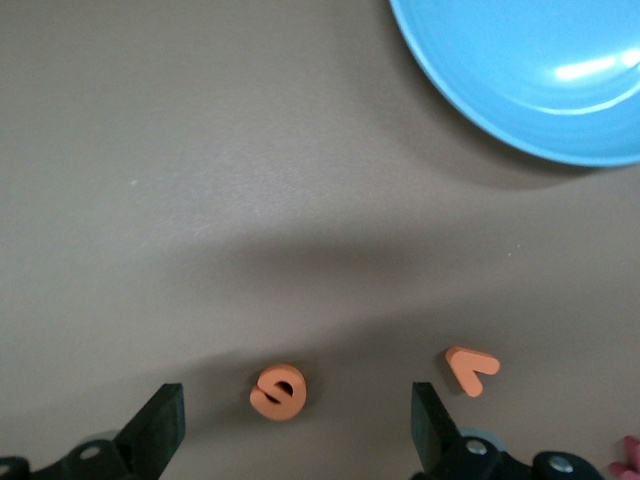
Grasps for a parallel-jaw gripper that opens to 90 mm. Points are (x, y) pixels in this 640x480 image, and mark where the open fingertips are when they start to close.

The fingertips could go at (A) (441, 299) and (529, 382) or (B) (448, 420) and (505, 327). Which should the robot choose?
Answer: B

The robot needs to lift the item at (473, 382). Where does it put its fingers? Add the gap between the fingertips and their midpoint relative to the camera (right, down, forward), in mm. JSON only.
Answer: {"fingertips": [[437, 343], [490, 391]], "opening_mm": 39, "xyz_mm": [74, 64, 201]}

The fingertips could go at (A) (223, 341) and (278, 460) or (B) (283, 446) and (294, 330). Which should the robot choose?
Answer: B

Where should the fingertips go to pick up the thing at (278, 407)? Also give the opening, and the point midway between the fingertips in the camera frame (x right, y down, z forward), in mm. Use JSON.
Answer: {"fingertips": [[230, 386], [328, 390]], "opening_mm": 49, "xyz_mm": [-22, 72, 193]}

